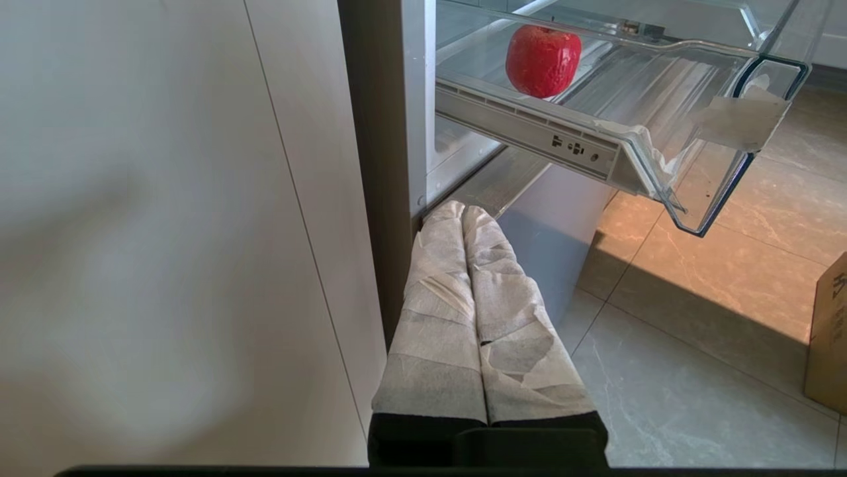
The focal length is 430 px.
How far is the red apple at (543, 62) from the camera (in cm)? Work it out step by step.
True size ~ 7.3 cm
Endpoints: (506, 54), (575, 70)
Size in pixels = sqrt((575 - 506)**2 + (70 - 54)**2) = 71 px
Depth = focal length * true size / size in pixels = 430 * 7.3 / 71 = 44.2 cm
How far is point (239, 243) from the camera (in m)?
0.28
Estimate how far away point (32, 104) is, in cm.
17.0
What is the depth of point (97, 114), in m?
0.19
